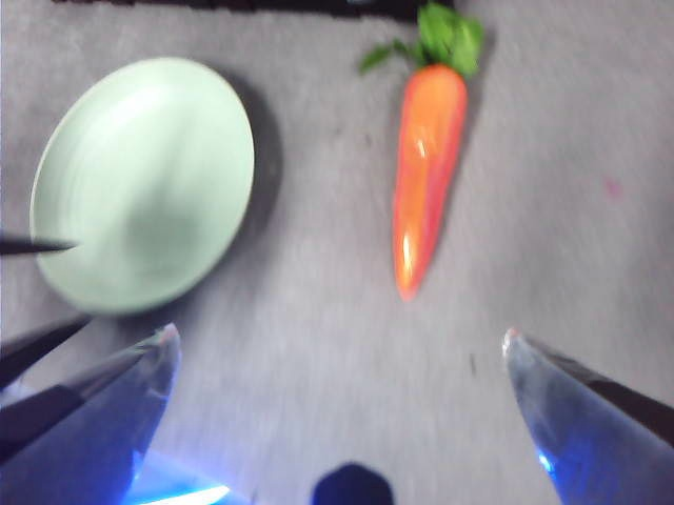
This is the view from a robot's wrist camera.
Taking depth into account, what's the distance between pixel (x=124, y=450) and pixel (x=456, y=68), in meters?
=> roughly 0.288 m
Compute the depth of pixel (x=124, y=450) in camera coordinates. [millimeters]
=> roughly 97 mm
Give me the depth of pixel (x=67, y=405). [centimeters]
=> roughly 8.7 cm
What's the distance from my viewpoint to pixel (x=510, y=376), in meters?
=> roughly 0.121 m
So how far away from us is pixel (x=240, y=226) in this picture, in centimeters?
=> roughly 35.3 cm
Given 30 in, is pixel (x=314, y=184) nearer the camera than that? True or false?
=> true
